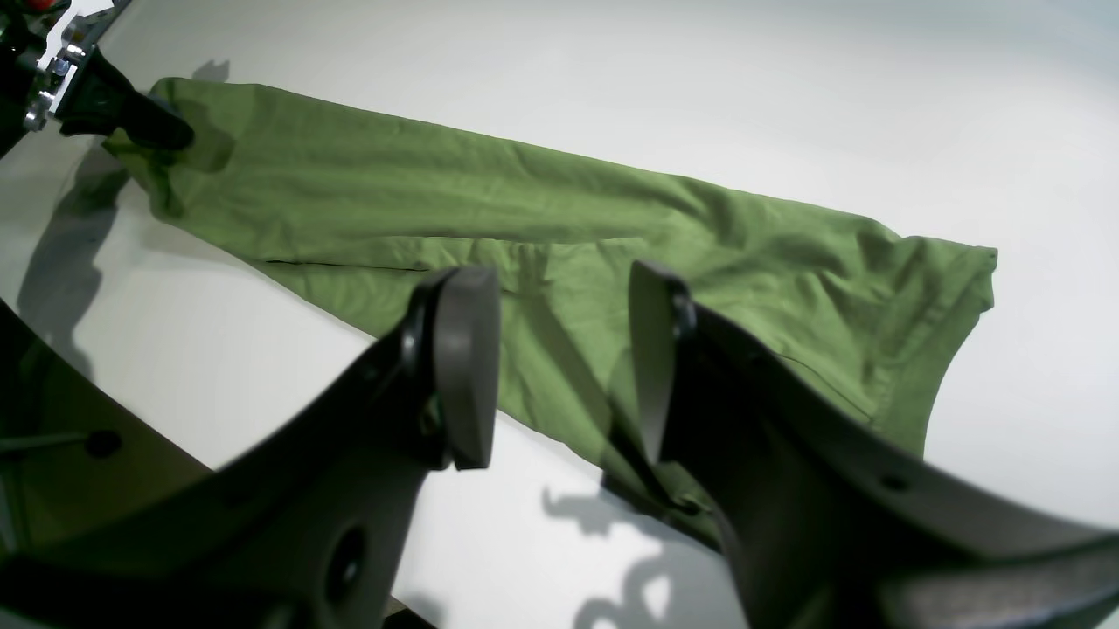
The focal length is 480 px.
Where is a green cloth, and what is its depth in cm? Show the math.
Position in the image: (351, 197)
Edge pixels: (507, 412), (564, 153)
Size in pixels = sqrt((564 - 507)^2 + (412 - 153)^2) = 265 px
Actual size: about 18.9 cm
Depth = focal length * actual size / size in pixels = 480 * 18.9 / 265 = 34.2 cm
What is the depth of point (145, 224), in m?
0.401
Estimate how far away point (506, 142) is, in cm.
36.3
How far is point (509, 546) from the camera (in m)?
0.275
